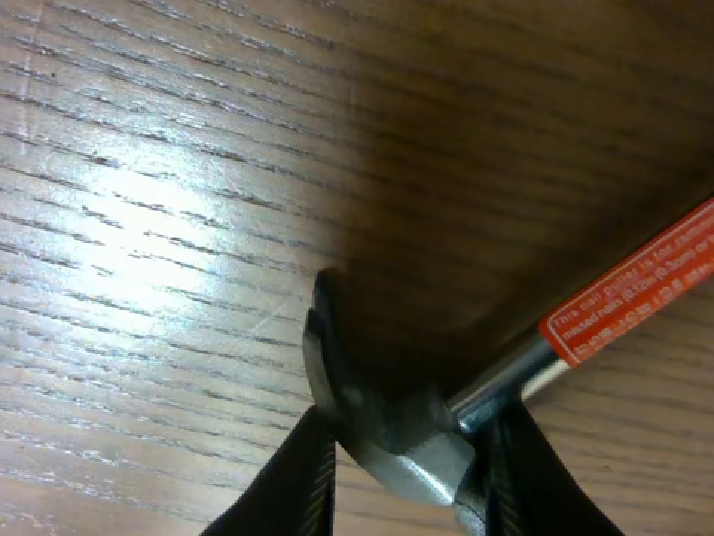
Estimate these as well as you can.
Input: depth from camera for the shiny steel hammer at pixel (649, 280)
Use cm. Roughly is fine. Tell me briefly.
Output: Around 7 cm.
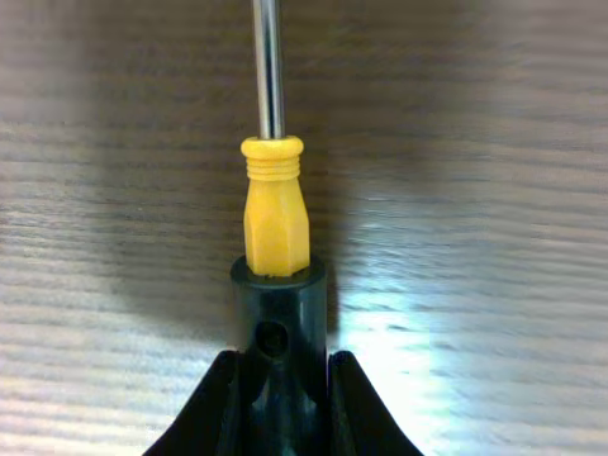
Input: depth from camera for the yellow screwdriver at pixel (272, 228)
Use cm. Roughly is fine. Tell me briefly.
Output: Around 7 cm.
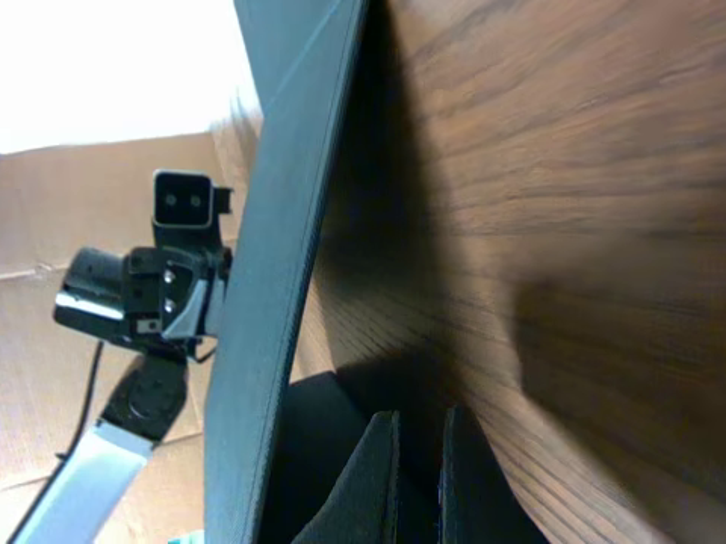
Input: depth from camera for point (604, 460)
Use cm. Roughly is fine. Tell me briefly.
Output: Around 8 cm.
